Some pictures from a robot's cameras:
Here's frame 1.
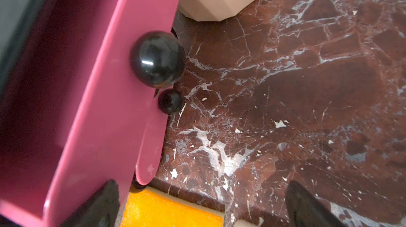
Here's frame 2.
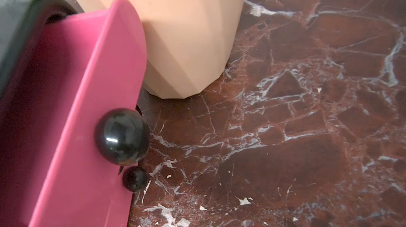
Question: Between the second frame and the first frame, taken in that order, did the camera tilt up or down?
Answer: down

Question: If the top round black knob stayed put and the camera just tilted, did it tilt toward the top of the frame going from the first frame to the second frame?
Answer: yes

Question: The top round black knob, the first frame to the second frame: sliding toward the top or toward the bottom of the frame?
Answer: toward the bottom

